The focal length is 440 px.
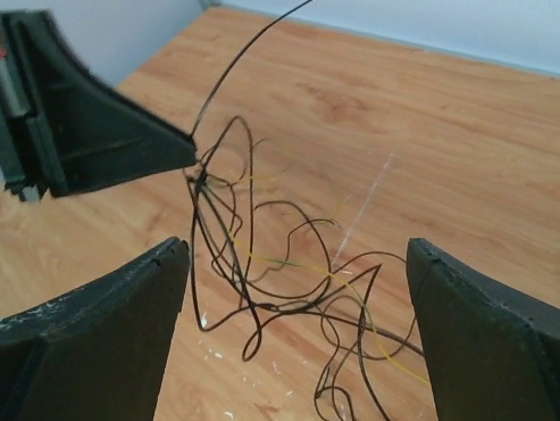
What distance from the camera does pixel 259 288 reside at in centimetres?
47.6

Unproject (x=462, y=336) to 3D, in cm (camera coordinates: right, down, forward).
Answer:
(4.1, 2.8, 9.8)

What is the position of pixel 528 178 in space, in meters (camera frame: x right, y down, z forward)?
(0.264, -0.034, 0.454)

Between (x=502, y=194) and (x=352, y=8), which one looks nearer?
(x=502, y=194)

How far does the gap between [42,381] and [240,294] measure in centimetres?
41.5

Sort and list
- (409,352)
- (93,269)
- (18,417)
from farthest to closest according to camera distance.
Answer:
(93,269) → (409,352) → (18,417)

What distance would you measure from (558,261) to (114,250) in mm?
498

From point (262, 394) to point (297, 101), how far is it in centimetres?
39.6

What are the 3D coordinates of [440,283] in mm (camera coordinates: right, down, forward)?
(41, 19, 113)

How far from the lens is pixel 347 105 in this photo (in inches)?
23.61

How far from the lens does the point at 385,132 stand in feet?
1.80

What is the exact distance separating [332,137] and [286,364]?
11.46 inches

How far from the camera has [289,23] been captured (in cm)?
76.4

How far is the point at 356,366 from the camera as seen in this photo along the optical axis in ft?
1.31

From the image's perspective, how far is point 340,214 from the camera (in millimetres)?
500

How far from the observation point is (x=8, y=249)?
632 mm

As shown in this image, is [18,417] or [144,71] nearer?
[18,417]

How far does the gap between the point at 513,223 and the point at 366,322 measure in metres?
0.18

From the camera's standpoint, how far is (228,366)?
0.44m

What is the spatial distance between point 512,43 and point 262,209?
393 millimetres

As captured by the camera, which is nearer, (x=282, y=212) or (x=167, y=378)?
(x=167, y=378)

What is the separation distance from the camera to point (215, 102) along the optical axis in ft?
2.27

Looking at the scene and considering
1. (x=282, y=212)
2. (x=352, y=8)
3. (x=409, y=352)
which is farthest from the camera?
(x=352, y=8)
